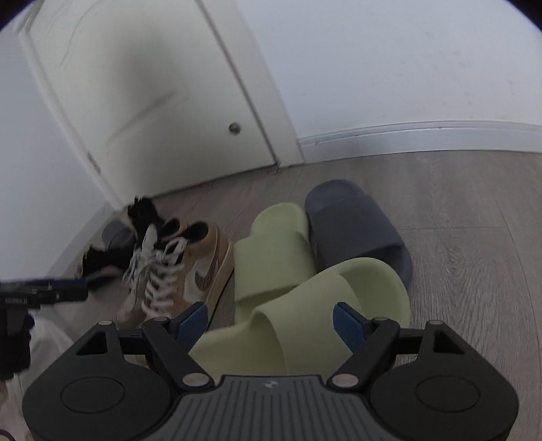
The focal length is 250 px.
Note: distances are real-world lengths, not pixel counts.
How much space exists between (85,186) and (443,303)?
129.5 cm

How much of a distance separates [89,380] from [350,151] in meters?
0.567

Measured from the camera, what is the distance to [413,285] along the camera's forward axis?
0.229 metres

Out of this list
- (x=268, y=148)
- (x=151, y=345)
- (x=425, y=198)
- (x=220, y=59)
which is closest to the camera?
(x=151, y=345)

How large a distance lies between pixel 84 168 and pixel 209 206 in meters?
0.780

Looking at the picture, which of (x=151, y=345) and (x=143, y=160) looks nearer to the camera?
(x=151, y=345)

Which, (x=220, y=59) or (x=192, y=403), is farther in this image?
(x=220, y=59)

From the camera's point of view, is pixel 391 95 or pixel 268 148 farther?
pixel 268 148

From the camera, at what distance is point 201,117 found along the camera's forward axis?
57.3 centimetres

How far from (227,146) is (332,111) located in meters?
0.283

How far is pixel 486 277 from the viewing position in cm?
19.0

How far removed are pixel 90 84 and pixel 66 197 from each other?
52.5 centimetres

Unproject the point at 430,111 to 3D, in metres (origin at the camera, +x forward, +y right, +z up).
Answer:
(0.387, 0.318, 0.271)

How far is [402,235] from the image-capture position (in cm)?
28.6

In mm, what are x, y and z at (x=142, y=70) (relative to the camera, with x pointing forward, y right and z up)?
(498, -360, 477)

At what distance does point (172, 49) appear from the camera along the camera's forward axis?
1.456 feet

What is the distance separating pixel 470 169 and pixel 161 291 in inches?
20.45

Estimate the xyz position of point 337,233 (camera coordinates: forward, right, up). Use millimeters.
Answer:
(278, 72, 12)

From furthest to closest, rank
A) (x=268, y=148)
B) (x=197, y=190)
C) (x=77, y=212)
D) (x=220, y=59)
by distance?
(x=77, y=212)
(x=197, y=190)
(x=268, y=148)
(x=220, y=59)

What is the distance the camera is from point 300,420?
0.141ft

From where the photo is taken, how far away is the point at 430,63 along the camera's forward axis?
1.056 ft

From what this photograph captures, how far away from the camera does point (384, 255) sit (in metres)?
0.252

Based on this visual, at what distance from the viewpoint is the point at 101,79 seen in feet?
1.753
